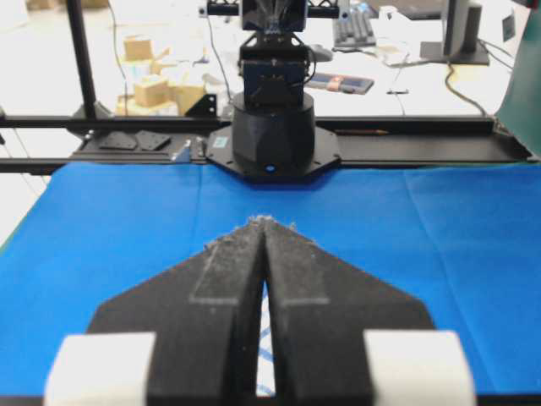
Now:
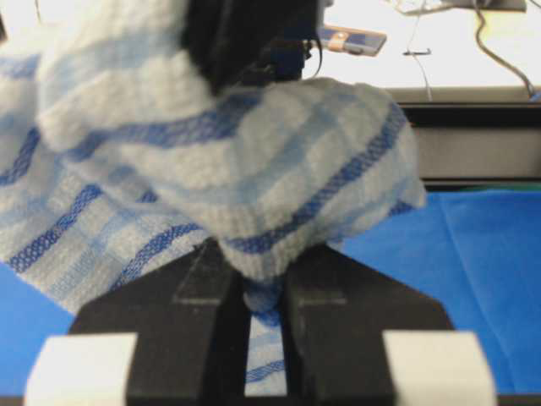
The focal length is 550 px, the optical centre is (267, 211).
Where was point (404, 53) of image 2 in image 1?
[387, 92]
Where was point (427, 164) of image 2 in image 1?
[396, 153]
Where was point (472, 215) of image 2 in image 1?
[427, 182]
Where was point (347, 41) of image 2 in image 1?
[342, 83]
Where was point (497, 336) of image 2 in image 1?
[438, 245]
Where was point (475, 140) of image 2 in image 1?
[435, 142]
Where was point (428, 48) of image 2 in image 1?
[407, 89]
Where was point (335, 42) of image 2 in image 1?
[332, 84]
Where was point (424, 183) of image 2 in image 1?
[391, 163]
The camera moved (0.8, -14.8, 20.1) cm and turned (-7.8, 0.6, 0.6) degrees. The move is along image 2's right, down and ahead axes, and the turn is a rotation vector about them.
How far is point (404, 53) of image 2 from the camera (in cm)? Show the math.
Same point in image 1: (387, 92)
Lens distortion: small
Corrected for the turn = (387, 92) rotated by (7.8, -0.6, -0.6) degrees = (384, 10)
Disparity in y = 10 - 53 = -43 px
Pixels from centre = 10 - 211 = -201 px
Depth = (focal length · move down - pixels from centre · move ahead) / disparity = (550 · (-14.8) - (-201) · 20.1) / (-43) = (-8140 - (-4040.1)) / (-43) = -4099.9 / (-43) = 95.3 cm
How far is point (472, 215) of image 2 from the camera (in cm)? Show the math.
Same point in image 1: (427, 182)
Lens distortion: small
Corrected for the turn = (427, 182) rotated by (7.8, -0.6, -0.6) degrees = (423, 104)
Disparity in y = 104 - 215 = -111 px
Pixels from centre = 104 - 211 = -107 px
Depth = (focal length · move down - pixels from centre · move ahead) / disparity = (550 · (-14.8) - (-107) · 20.1) / (-111) = (-8140 - (-2150.7)) / (-111) = -5989.3 / (-111) = 54.0 cm
